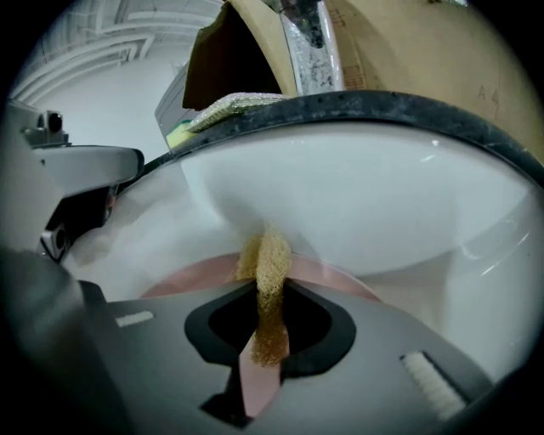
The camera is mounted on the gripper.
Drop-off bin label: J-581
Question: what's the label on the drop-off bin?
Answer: J-581

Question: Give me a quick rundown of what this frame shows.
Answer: A grey gripper is holding a tan, spongy-looking piece over a glossy white basin with a dark rim. Something round and pink sits at the bottom of the basin. Behind the rim there's cardboard, a netted pad and a white wall under an industrial-looking ceiling.

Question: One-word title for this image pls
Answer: Washing

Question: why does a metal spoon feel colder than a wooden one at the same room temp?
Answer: Metal conducts heat away from your hand faster than wood does.

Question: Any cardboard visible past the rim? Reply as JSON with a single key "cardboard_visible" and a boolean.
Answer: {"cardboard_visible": true}

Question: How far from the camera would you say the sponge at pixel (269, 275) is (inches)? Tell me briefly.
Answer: Roughly 3.7 inches from the viewpoint.

